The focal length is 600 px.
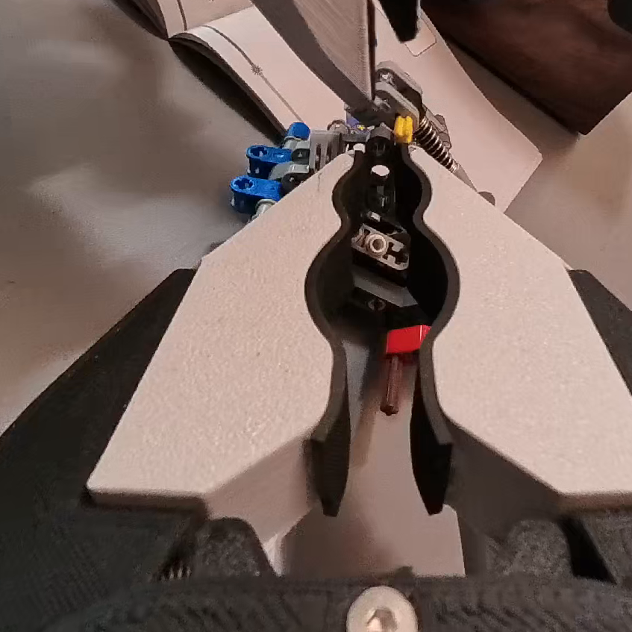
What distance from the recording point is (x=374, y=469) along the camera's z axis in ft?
0.570

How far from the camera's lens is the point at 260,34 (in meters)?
0.209

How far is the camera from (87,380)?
82 millimetres

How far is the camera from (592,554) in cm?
6.2

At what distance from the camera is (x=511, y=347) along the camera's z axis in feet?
0.264

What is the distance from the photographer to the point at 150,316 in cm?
9.0

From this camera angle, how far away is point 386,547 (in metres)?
0.166

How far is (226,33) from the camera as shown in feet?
0.666
